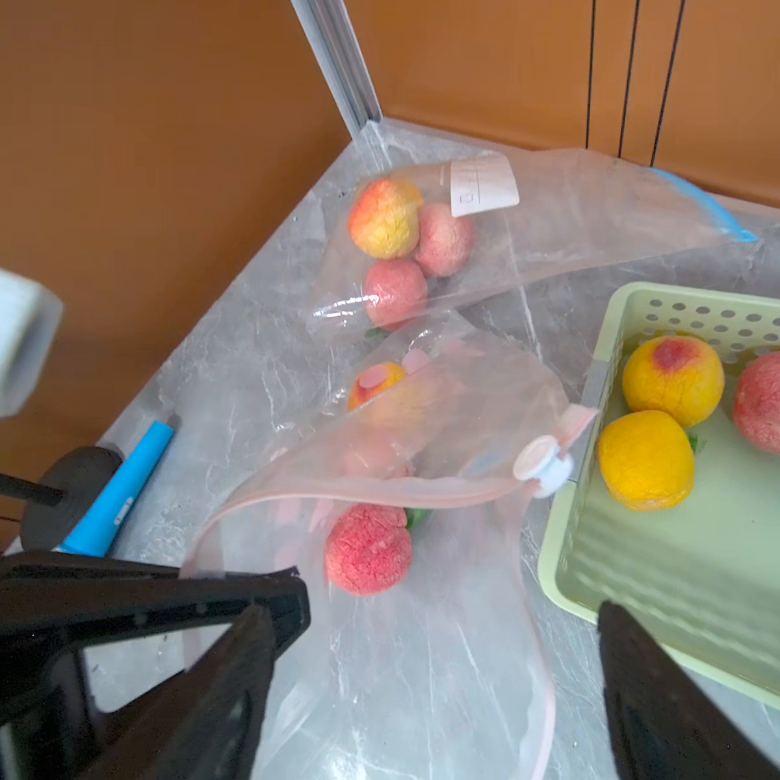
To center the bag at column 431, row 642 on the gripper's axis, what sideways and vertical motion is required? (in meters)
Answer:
0.003 meters to the left, 0.216 meters down
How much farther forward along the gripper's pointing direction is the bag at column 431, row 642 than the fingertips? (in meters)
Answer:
Around 0.145 meters
